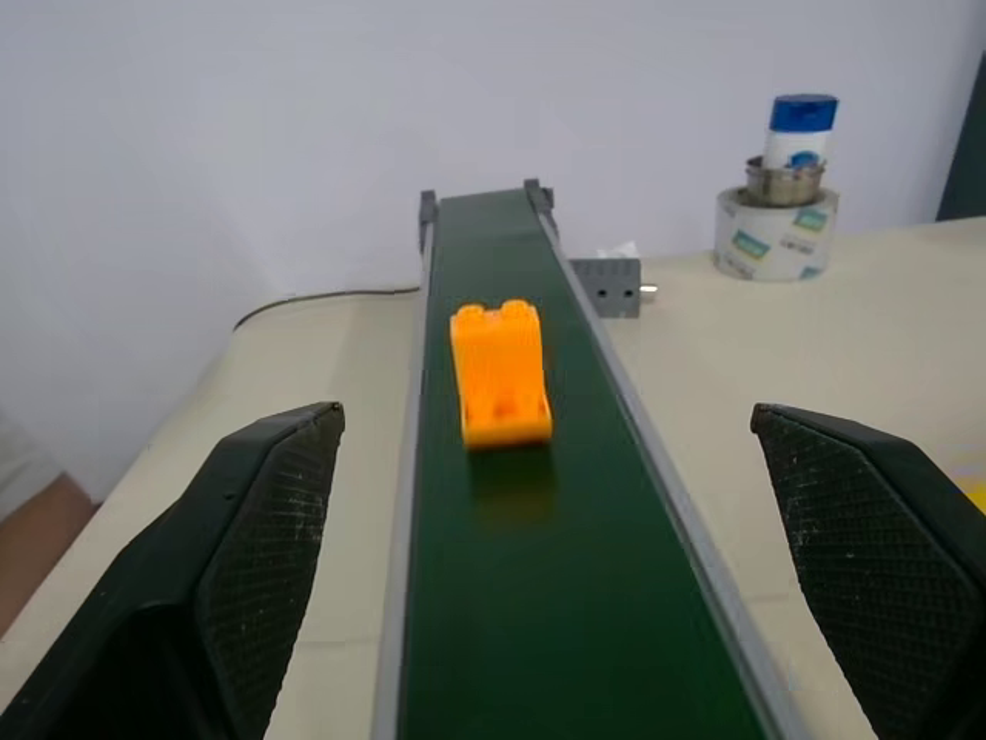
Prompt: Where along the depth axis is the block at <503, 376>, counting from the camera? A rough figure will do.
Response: That's 21 centimetres.

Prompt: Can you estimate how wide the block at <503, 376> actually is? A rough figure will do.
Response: 3 centimetres wide.

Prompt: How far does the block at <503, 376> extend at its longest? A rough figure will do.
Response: 5 centimetres or so.

